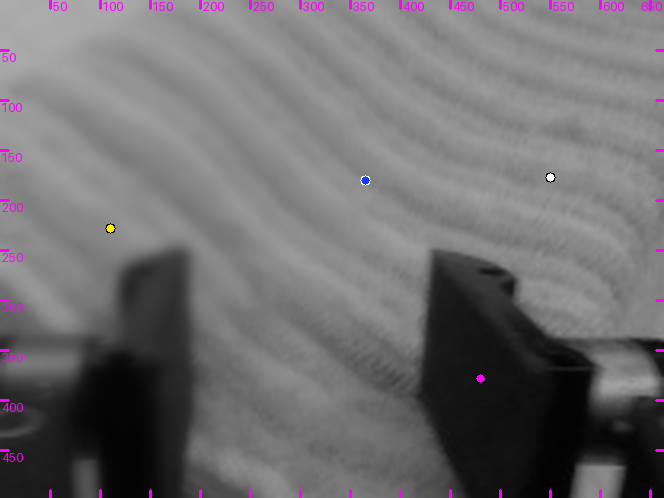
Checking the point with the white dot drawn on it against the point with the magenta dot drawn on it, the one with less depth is the point with the magenta dot drawn on it.
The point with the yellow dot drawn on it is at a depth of 106 millimeters.
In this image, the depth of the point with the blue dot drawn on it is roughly 139 millimeters.
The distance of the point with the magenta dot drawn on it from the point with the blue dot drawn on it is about 63 millimeters.
